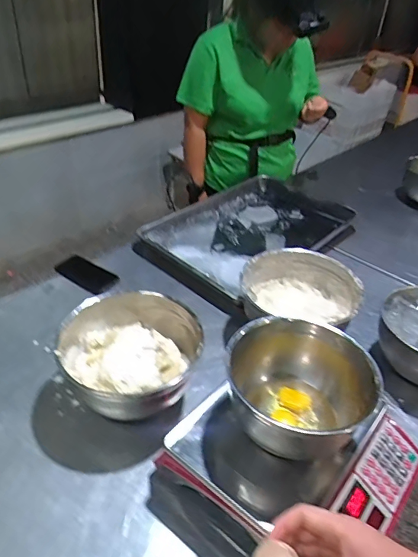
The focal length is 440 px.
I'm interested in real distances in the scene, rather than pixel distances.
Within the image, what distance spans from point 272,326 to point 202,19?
1.729m

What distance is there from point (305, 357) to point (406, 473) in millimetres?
240

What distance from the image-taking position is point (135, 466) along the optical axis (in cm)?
71.1

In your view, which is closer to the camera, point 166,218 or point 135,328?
point 135,328

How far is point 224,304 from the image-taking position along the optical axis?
103.6 centimetres

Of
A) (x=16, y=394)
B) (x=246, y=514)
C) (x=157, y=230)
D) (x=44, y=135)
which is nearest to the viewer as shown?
(x=246, y=514)

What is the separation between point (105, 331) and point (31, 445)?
0.756ft

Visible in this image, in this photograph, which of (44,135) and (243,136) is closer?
(243,136)

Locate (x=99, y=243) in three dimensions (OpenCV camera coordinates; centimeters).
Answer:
(-59.7, -19.1, 240.8)

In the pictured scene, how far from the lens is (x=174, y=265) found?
1.087 meters

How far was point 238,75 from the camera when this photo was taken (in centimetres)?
133.8

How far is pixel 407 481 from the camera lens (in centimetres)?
67.9

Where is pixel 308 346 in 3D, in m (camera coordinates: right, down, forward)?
(0.157, 0.107, 0.696)

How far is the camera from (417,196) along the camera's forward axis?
150.4 cm

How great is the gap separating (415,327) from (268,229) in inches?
20.39

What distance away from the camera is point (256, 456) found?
0.640 m

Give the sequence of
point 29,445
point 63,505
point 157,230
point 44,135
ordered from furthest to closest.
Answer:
1. point 44,135
2. point 157,230
3. point 29,445
4. point 63,505

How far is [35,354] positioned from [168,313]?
0.281m

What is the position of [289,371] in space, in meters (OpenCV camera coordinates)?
(0.131, 0.152, 0.726)

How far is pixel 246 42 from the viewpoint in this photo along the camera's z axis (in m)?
1.269

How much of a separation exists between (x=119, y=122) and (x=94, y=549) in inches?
79.73

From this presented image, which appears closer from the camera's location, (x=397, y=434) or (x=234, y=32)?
(x=397, y=434)

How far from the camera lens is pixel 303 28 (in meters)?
1.188
